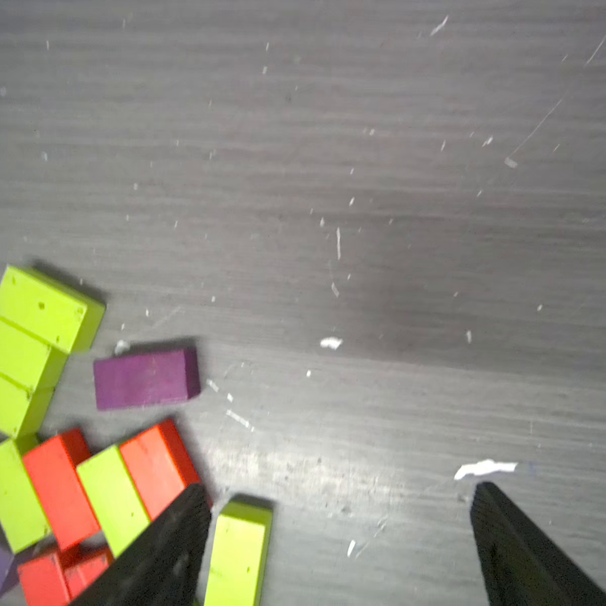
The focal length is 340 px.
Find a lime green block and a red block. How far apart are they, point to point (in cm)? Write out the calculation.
Lime green block: at (38, 304), depth ≈ 20.7 cm
Red block: at (52, 461), depth ≈ 20.4 cm
Difference across the image ≈ 8.9 cm
Depth difference = 20.7 - 20.4 = 0.3 cm
Distance = √(difference across the image² + depth difference²) = √(8.9² + 0.3²) = 8.9 cm
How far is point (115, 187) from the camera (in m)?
0.218
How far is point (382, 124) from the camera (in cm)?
19.9
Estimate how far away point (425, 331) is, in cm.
19.5
